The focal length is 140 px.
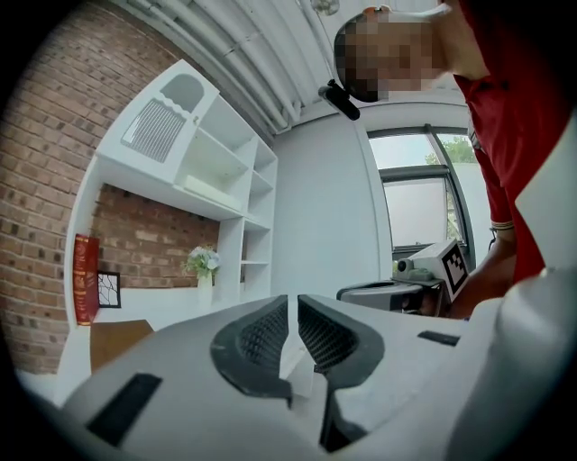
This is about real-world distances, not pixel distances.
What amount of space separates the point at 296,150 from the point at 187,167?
1.224m

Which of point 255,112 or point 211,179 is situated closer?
point 211,179

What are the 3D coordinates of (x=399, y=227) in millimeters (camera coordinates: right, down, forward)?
(1068, -29, 1115)

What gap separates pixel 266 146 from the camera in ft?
3.217

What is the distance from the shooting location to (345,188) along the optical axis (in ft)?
3.788

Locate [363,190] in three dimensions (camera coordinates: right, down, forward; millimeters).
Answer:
(647, -351, 1084)

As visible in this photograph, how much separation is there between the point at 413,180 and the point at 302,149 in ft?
4.206

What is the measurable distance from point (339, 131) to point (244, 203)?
1406mm

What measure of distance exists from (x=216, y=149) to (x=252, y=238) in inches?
26.00

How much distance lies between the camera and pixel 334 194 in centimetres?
118.5

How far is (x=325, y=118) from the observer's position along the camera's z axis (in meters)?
1.457

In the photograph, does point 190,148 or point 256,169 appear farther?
point 256,169

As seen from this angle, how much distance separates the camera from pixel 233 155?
0.692 m

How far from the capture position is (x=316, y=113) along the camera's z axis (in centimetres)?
140.2

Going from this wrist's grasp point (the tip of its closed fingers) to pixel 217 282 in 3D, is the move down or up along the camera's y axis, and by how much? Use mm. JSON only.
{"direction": "down", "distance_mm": 266}

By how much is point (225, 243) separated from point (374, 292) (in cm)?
80.4

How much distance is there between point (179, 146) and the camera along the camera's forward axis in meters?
0.399

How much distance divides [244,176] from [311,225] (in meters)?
0.692

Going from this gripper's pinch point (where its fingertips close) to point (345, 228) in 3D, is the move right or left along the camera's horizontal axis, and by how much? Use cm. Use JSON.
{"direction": "right", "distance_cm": 45.4}

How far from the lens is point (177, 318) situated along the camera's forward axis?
1.339 ft

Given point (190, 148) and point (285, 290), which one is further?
point (285, 290)

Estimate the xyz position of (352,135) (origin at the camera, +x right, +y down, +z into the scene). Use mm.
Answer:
(685, -1051, 1248)

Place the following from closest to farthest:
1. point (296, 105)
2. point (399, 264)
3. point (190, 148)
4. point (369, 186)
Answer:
point (399, 264), point (190, 148), point (369, 186), point (296, 105)

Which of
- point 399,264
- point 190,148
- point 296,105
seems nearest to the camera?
point 399,264

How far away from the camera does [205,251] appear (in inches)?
22.48

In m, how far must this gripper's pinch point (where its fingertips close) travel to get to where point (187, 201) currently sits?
0.668

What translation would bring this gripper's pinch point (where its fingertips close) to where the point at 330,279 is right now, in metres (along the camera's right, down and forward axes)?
(0.317, 0.344, 0.925)
